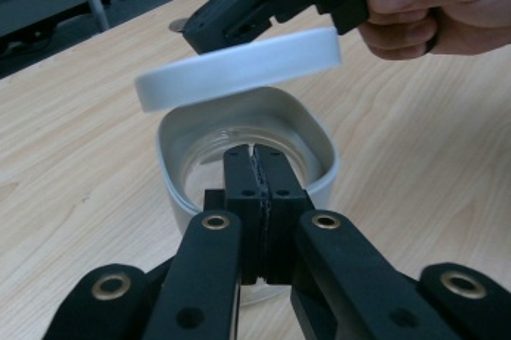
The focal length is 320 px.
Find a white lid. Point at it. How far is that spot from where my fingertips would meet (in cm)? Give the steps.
Where the fingertips would meet: pixel (256, 182), depth: about 11.2 cm
White lid: pixel (227, 77), depth: about 13.6 cm
Forward = object depth - fingertip depth = 13.6 - 11.2 = 2.4 cm
Right of the fingertips: about -1.0 cm
Down from the fingertips: about -4.5 cm
Total distance = sqrt(forward^2 + right^2 + down^2) = sqrt(2.4^2 + (-1.0)^2 + (-4.5)^2) = 5.2 cm
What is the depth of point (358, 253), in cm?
6.5
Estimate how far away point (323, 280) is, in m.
0.065
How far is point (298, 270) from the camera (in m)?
0.085
